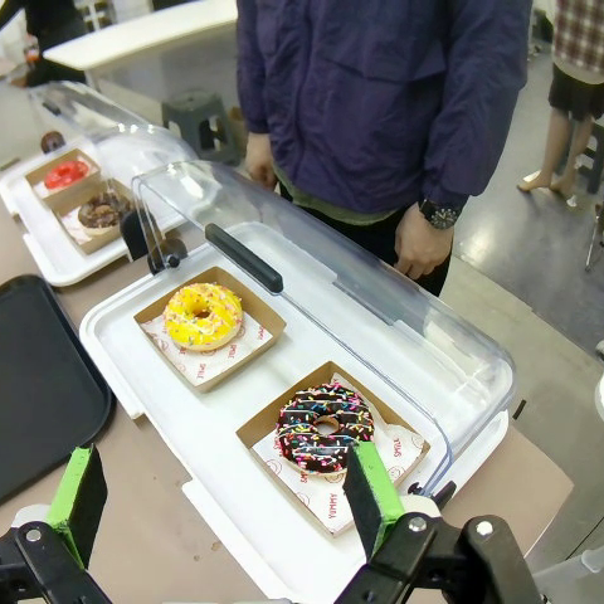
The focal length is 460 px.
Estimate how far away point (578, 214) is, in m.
1.931
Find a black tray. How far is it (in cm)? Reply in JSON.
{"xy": [10, 390], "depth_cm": 53.4}
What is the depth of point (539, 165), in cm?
226.0
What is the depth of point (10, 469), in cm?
45.9
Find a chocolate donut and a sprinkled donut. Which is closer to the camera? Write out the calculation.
Chocolate donut: at (332, 405), depth ≈ 42.7 cm
Sprinkled donut: at (204, 315), depth ≈ 54.6 cm
Compare the depths: 42.7 < 54.6
Closer to the camera: chocolate donut
